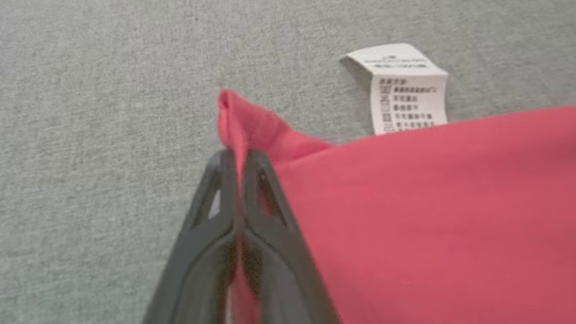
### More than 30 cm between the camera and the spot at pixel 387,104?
No

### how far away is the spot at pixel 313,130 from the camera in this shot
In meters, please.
0.140 m

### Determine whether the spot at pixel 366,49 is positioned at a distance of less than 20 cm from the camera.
Yes

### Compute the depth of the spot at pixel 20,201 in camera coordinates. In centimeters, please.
12.7 cm

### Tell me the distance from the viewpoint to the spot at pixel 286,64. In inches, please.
6.3 in

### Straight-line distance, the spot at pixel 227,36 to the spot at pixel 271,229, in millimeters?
115 mm

